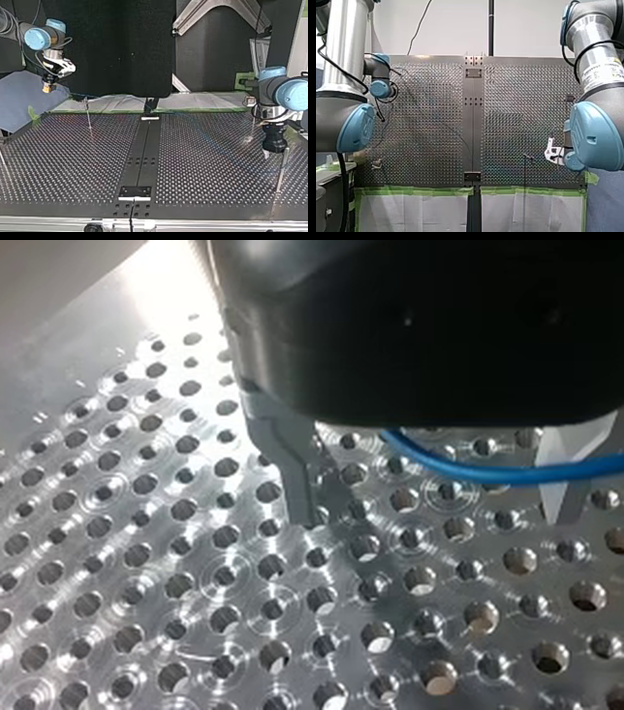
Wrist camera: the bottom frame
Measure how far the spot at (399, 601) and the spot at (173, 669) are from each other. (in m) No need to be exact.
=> roughly 0.06m
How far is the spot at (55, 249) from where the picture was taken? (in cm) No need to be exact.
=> roughly 35cm
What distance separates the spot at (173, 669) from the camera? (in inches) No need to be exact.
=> roughly 7in
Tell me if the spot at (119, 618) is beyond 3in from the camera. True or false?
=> true
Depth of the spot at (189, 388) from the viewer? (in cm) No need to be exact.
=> roughly 26cm
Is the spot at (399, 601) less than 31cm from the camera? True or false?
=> true
